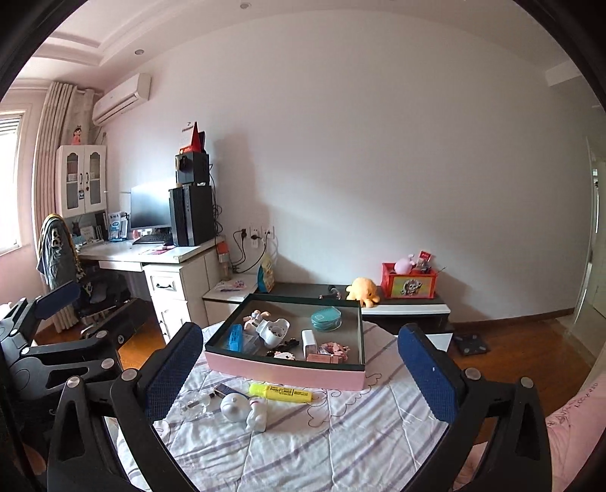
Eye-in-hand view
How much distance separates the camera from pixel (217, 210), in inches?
Close to 60.6 in.
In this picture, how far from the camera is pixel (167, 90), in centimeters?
135.1 cm.
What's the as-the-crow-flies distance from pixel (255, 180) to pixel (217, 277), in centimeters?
Looks like 68.7 cm.
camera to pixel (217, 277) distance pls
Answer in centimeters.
Looks like 147.8 cm.
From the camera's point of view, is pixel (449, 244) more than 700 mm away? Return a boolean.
True
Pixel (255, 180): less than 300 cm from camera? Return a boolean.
True
